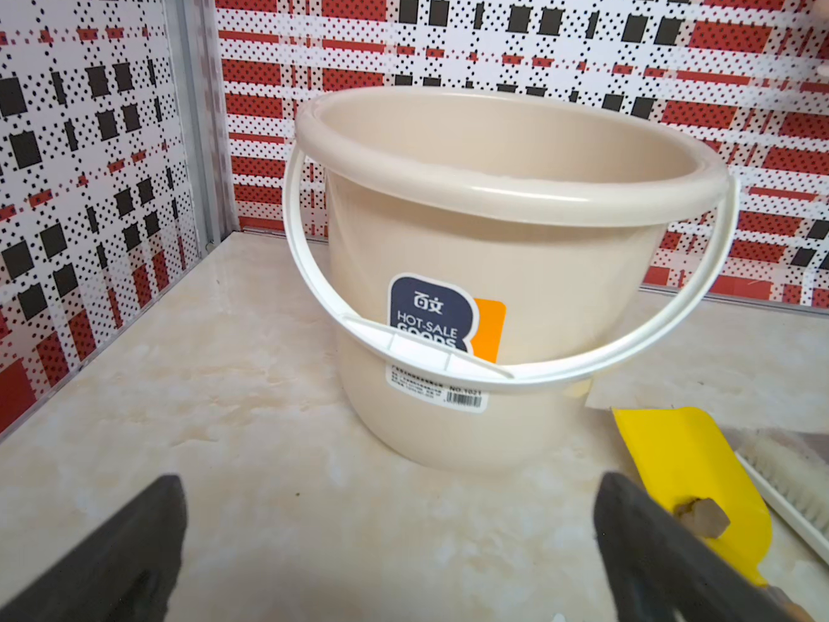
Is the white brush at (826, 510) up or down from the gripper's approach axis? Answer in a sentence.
In the gripper's own frame, the vertical direction toward the white brush at (826, 510) is down.
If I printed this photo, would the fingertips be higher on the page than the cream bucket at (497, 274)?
No.
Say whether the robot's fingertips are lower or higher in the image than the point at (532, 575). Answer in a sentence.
In the image, the robot's fingertips appear higher than the point at (532, 575).
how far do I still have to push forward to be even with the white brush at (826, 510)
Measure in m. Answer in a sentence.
Along where the gripper points, the separation between its tips and the white brush at (826, 510) is 0.089 metres.
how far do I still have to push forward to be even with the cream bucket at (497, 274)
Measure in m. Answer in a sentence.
Along where the gripper points, the separation between its tips and the cream bucket at (497, 274) is 0.085 metres.
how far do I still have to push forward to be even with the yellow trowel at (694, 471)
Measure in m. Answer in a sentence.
Along where the gripper points, the separation between its tips and the yellow trowel at (694, 471) is 0.115 metres.
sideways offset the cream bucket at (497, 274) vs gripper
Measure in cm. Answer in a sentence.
The side offset from the fingertips to the cream bucket at (497, 274) works out to 4.3 centimetres right.
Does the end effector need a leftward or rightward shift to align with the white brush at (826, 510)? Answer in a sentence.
For alignment with the white brush at (826, 510), the direction of travel is right.
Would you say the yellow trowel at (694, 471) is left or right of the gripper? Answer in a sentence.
With respect to the fingers, the yellow trowel at (694, 471) is located on the right.
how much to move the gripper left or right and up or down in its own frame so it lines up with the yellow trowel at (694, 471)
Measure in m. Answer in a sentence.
In the gripper's own frame, pointing the fingers straight at the yellow trowel at (694, 471) calls for a shift of 0.189 metres right and 0.142 metres down.
